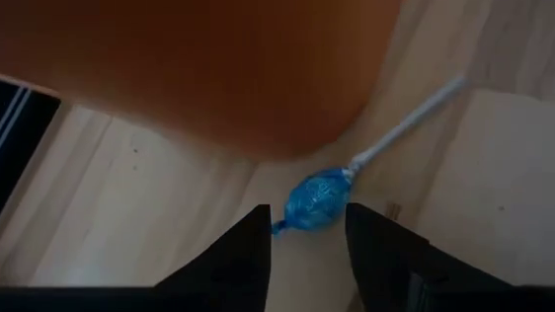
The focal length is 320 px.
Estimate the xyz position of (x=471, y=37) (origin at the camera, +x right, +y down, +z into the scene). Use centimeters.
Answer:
(7.5, -4.6, 12.3)

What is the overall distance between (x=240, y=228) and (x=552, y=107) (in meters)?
0.11

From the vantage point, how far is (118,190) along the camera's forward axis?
0.18 m

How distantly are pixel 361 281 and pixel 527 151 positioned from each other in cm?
7.0

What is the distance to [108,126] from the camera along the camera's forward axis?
0.20 m

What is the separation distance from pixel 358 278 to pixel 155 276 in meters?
0.10

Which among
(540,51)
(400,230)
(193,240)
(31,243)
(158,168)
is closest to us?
(400,230)

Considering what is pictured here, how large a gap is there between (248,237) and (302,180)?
59 mm

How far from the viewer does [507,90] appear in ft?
0.37

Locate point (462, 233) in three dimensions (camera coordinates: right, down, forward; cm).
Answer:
(6.1, 2.5, 10.4)

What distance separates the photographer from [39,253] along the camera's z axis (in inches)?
7.60

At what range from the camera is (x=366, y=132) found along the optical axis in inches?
5.07

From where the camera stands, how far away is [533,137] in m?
0.10

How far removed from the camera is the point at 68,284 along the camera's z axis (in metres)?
0.17

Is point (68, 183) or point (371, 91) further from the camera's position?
point (68, 183)

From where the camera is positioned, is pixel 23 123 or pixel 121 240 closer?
pixel 121 240

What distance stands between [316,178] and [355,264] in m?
0.04

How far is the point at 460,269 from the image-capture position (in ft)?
0.20

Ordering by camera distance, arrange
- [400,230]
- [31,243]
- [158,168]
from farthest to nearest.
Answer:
[31,243], [158,168], [400,230]

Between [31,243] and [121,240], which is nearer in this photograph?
[121,240]

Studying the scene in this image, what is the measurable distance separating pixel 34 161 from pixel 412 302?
262 mm

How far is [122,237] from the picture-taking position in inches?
6.58

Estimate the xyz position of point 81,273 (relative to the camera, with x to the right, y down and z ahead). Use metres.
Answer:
(-0.108, 0.064, 0.172)
